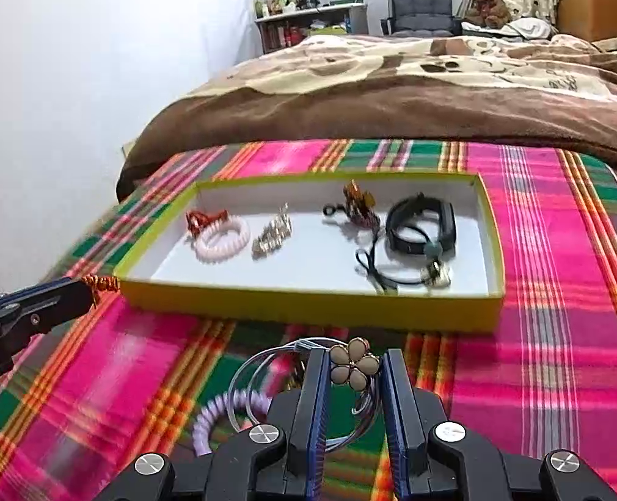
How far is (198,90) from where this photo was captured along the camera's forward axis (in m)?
1.028

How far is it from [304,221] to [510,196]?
19.4 centimetres

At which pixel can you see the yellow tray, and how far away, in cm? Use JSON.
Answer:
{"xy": [306, 306], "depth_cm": 22.5}

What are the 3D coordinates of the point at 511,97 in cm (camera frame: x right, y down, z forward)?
(46.2, -36.7, 73.2)

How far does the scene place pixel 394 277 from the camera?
0.839ft

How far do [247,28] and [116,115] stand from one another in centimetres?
135.1

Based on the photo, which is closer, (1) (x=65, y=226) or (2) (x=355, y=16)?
(1) (x=65, y=226)

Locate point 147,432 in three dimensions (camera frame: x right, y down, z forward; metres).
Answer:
(-0.100, 0.107, 0.193)

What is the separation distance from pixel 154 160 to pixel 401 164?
28.72 inches

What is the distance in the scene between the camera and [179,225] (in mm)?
356

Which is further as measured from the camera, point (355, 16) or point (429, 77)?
point (355, 16)

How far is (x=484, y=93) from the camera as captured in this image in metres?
0.766

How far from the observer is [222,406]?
194 mm

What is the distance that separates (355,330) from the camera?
0.228m

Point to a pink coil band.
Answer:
(224, 242)

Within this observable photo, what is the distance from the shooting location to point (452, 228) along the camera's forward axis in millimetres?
261

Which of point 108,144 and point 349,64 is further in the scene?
point 108,144

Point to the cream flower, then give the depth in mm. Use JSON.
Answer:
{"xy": [354, 364], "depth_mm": 114}

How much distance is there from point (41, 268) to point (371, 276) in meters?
1.494

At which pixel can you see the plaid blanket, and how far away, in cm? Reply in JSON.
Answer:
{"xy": [569, 346], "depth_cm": 17.9}

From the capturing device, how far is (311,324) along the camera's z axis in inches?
9.39
